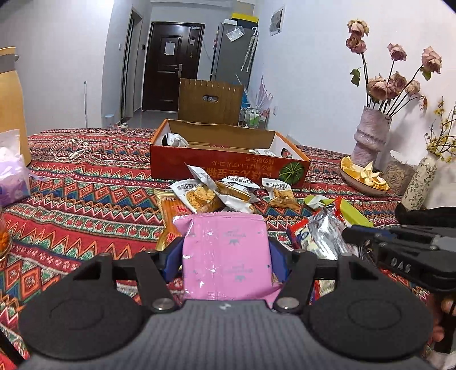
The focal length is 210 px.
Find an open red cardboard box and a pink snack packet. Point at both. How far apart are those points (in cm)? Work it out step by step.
Open red cardboard box: pixel (228, 165), depth ≈ 39.5 cm
Pink snack packet: pixel (228, 253), depth ≈ 12.5 cm
Difference across the image ≈ 8.4 cm
Depth difference = 39.5 - 12.5 = 27.0 cm
Distance = √(difference across the image² + depth difference²) = √(8.4² + 27.0²) = 28.3 cm
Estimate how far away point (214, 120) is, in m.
1.22
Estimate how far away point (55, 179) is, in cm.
32.4
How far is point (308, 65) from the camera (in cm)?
127.1
